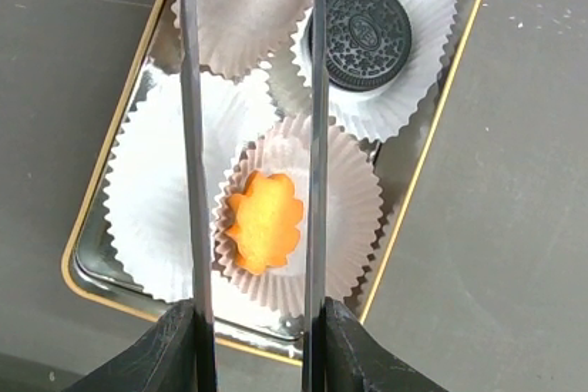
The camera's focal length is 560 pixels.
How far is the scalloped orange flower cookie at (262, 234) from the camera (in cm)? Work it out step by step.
True span: about 4.1 cm
Edges: (259, 274), (268, 176)
Apparent span = sqrt((268 - 259)^2 + (274 - 176)^2) = 98 px
Depth = focal length * true span / apparent span = 560 * 4.1 / 98 = 23.4 cm
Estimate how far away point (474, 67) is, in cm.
27.4
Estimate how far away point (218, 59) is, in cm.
23.1
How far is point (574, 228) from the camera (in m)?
0.293
